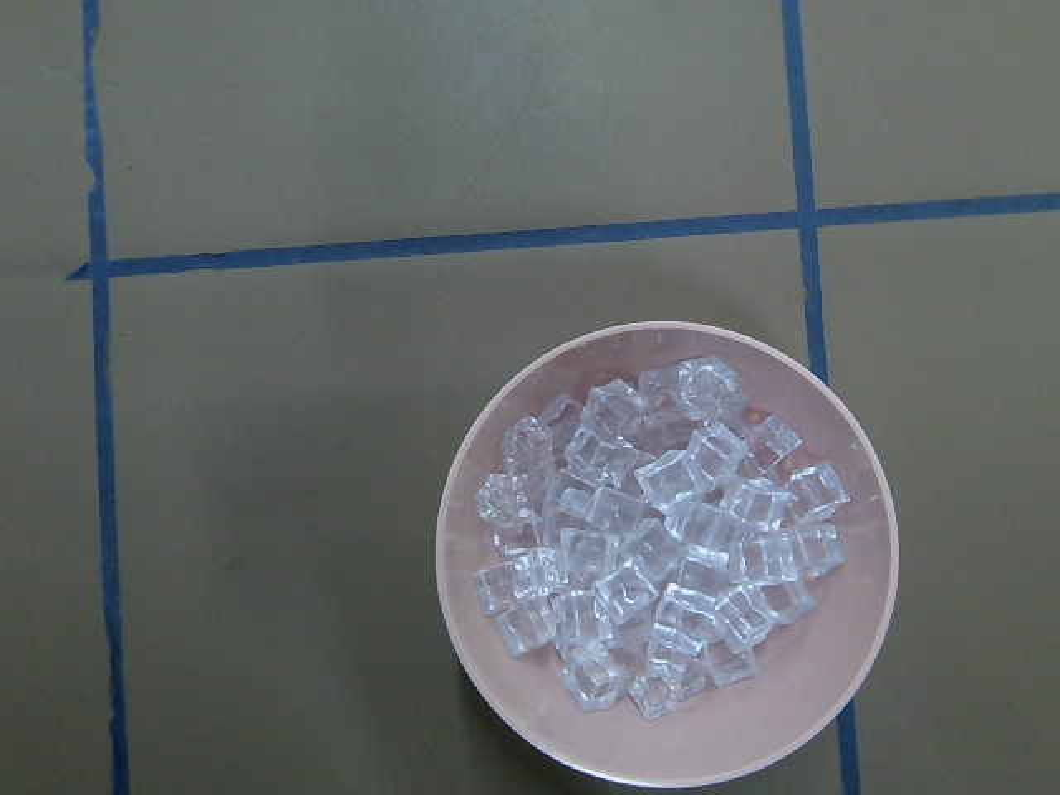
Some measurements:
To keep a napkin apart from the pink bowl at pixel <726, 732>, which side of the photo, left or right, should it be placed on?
Left.

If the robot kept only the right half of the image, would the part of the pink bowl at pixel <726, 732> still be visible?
Yes.

